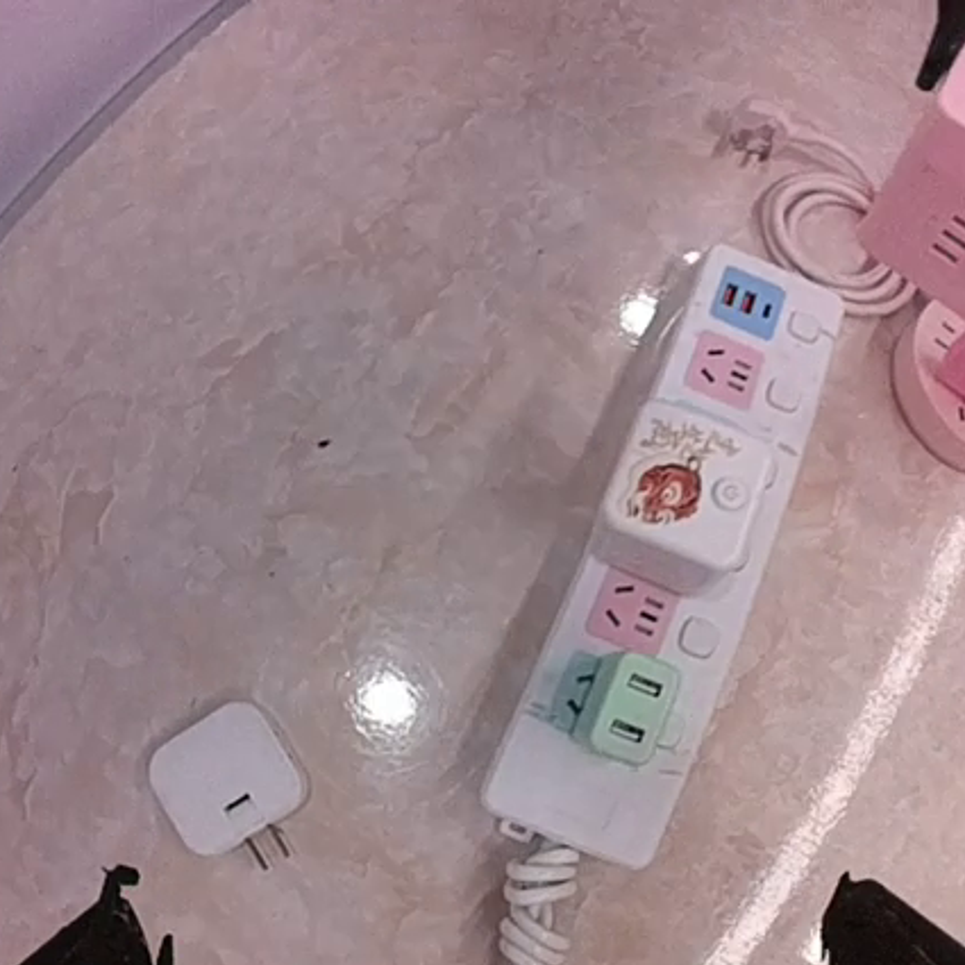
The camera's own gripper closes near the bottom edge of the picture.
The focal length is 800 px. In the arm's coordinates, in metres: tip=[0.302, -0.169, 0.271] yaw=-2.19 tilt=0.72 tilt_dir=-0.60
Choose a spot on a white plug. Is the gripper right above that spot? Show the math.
White plug: at (230, 782)
Going straight down, the gripper lands at: (498, 817)
Gap right in the picture ≈ -0.120 m
Gap up in the picture ≈ 0.014 m
Picture right, in the arm's axes = (cos(yaw), sin(yaw)) = (cos(-2.19), sin(-2.19)) = (-0.580, -0.814)
Picture up, in the arm's axes = (-sin(yaw), cos(yaw)) = (0.814, -0.580)
Move = gap right × picture right + gap up × picture up = -0.120 × (-0.580, -0.814) + 0.014 × (0.814, -0.580) = (0.081, 0.090) m
New position = tip + move = (0.302, -0.169) + (0.081, 0.090) = (0.383, -0.079) m
Length of the move = √(0.081² + 0.090²) = 0.121 m
Lined up (within 0.02 m)? 0.121 ≥ 0.02, so no
